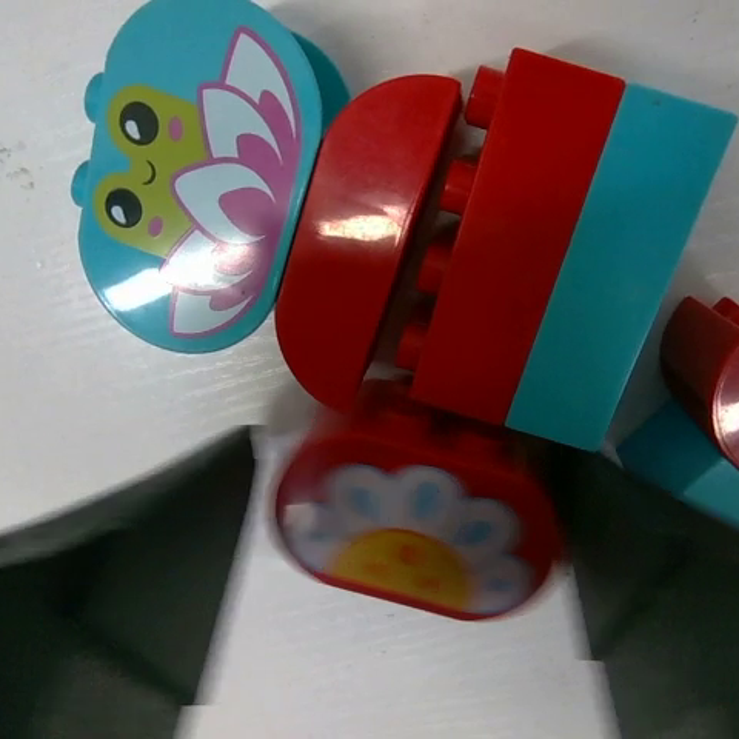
Q: If the camera swivels sideways, in which direction, right or left, does the teal frog brick at pixel x=188, y=193 get centred before it is lost?
A: left
Q: Does a push to the right in the image carry the teal frog brick at pixel x=188, y=193 away from or toward the red round brick at pixel x=359, y=231?
A: toward
